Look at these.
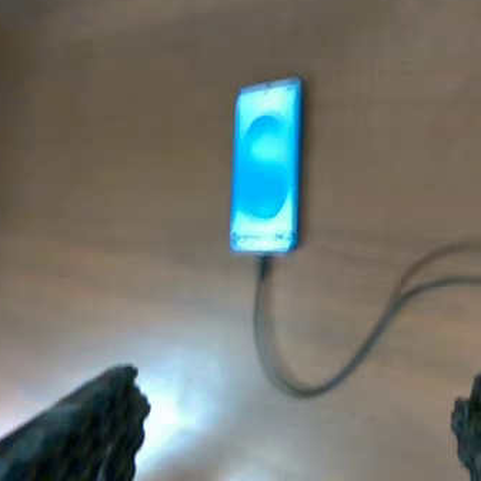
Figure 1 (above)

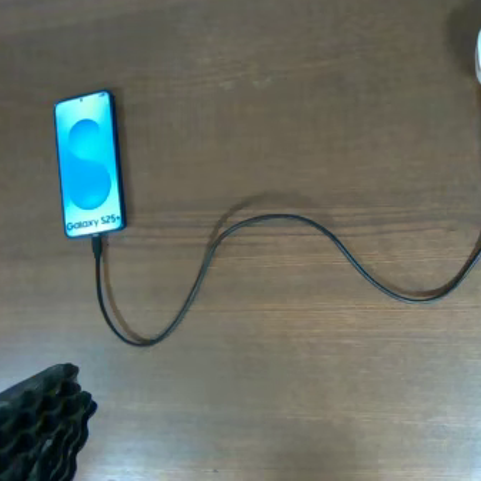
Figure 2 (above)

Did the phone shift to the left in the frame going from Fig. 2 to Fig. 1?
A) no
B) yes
A

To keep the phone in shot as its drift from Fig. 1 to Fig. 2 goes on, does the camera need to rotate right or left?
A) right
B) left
B

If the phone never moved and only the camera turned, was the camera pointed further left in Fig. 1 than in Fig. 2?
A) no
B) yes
B

